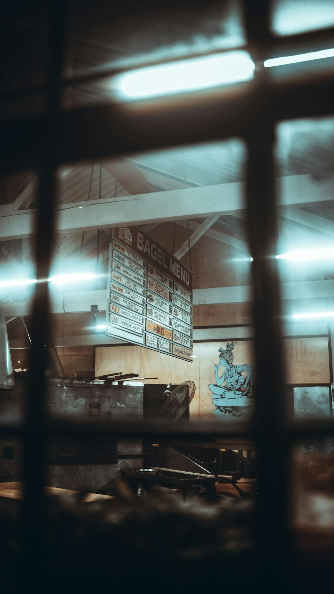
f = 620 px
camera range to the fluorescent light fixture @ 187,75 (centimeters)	478.7
